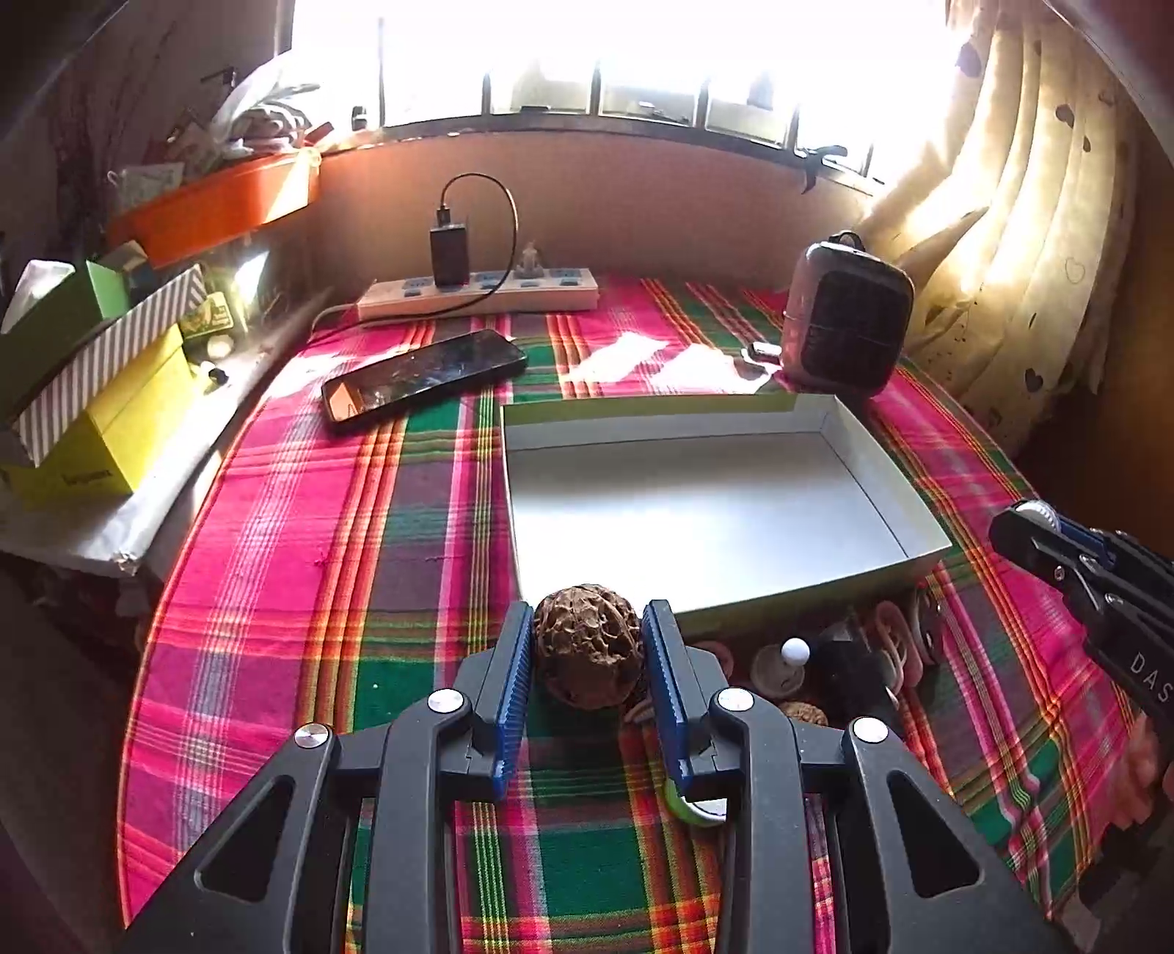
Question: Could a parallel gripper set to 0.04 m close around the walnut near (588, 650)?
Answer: yep

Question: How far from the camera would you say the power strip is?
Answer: 0.424 m

